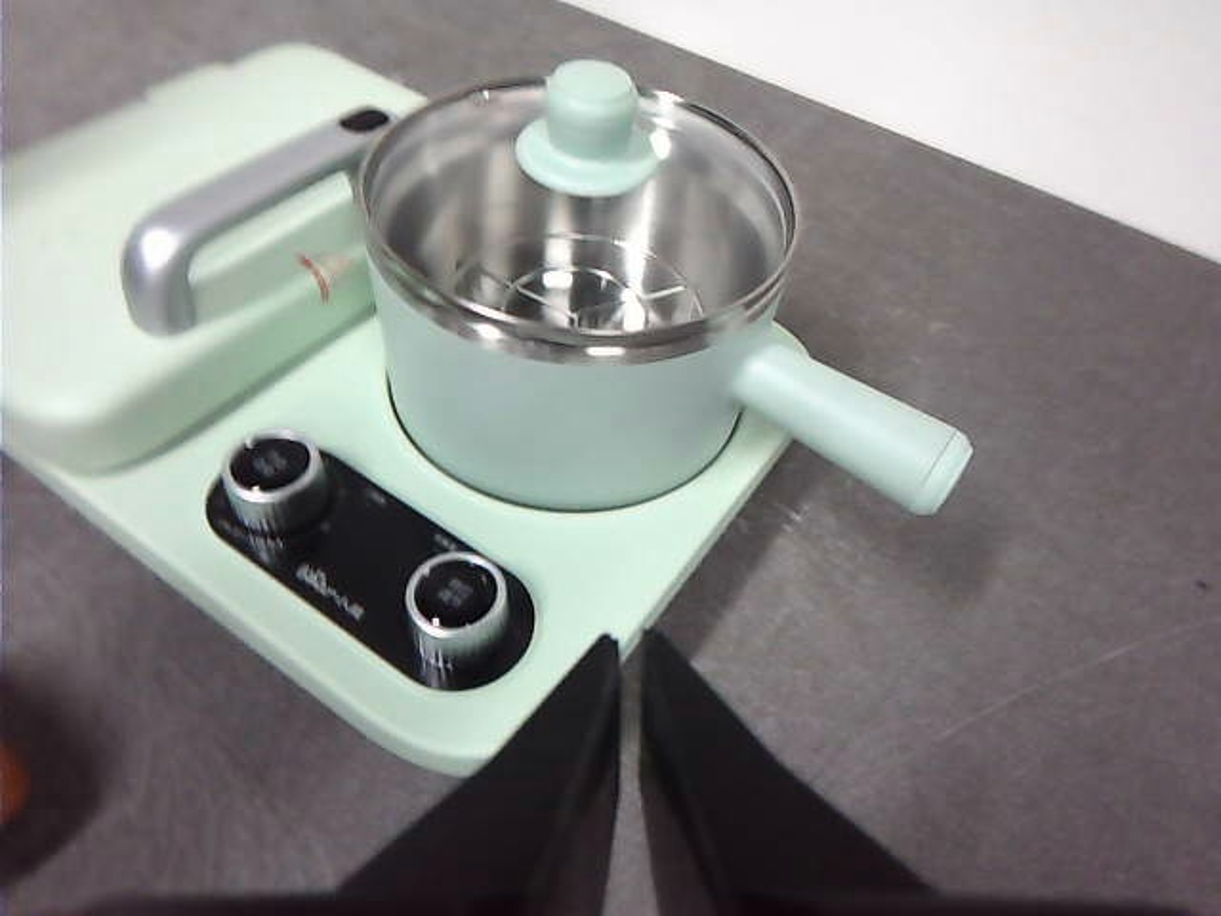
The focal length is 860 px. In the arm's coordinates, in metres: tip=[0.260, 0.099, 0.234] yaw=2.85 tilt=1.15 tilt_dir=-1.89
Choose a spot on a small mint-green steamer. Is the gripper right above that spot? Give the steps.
Small mint-green steamer: pixel (563, 365)
Going straight down, the gripper lands: below the image
Offset right in the image ≈ -0.016 m
Offset up in the image ≈ 0.146 m
Image right, in the arm's axes = (cos(yaw), sin(yaw)) = (cos(2.85), sin(2.85)) = (-0.958, 0.287)
Image up, in the arm's axes = (-sin(yaw), cos(yaw)) = (-0.287, -0.958)
Move = offset right * image right + offset up * image up = -0.016 * (-0.958, 0.287) + 0.146 * (-0.287, -0.958) = (-0.027, -0.144) m
Target = tip + move = (0.260, 0.099) + (-0.027, -0.144) = (0.233, -0.045) m
Distance to move = sqrt((-0.027)^2 + (-0.144)^2) = 0.147 m
Lined up (within 0.02 m)? 0.147 >= 0.02, so no
